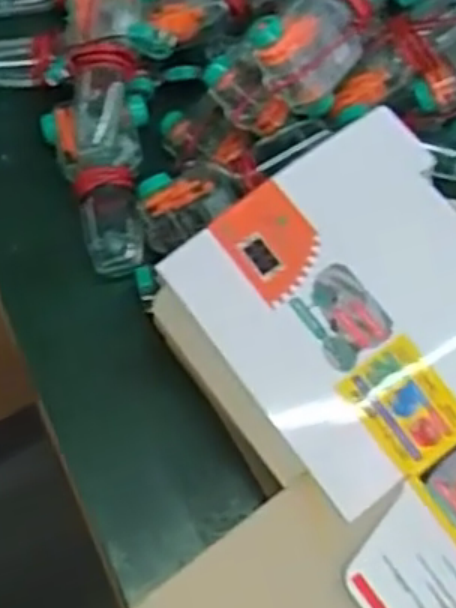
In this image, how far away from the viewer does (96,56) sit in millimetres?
537

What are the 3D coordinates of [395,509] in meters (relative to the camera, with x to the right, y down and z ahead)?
(0.083, 0.100, 0.448)

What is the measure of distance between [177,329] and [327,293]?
0.279ft

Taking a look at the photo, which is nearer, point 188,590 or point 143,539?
point 188,590

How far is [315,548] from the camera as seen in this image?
1.461 feet

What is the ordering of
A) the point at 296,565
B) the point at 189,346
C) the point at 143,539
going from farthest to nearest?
the point at 143,539
the point at 189,346
the point at 296,565

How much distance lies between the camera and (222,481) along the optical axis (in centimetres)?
53.2

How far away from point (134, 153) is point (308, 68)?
126 millimetres

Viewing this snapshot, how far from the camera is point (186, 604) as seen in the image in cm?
44.3

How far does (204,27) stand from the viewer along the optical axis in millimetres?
563

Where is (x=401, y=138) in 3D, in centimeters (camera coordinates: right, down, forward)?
(10.0, -9.5, 50.3)

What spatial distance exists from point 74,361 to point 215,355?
0.383 feet

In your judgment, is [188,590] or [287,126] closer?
[188,590]

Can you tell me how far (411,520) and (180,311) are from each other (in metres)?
0.16

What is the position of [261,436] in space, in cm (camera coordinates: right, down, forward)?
(1.8, 6.8, 47.4)

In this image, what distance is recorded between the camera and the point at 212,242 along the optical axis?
19.69 inches

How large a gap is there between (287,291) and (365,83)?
15.0 centimetres

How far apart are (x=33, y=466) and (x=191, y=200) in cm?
78.8

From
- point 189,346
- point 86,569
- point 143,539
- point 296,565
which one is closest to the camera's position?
point 296,565

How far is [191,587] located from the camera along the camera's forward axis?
17.54 inches

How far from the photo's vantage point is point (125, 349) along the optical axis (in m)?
0.55

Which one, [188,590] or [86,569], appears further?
[86,569]

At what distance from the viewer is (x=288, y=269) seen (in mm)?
483
